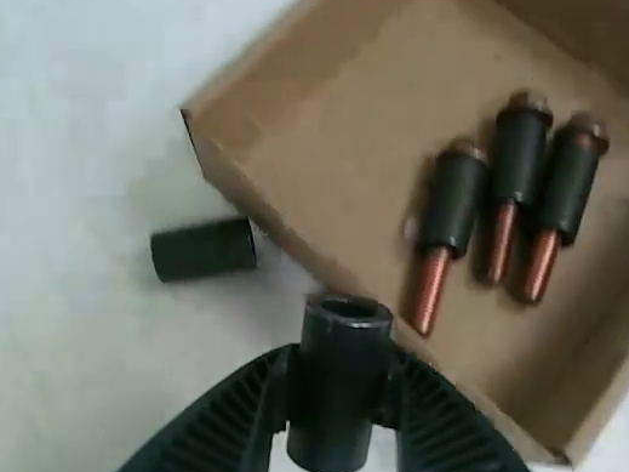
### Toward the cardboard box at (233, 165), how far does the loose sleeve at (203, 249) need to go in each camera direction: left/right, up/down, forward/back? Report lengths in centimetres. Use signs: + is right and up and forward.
(1.6, 2.5, -2.3)

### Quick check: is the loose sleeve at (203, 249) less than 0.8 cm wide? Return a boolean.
false

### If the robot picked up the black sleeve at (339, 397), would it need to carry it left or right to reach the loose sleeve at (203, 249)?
left

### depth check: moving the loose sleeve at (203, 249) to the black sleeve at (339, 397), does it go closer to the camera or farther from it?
closer

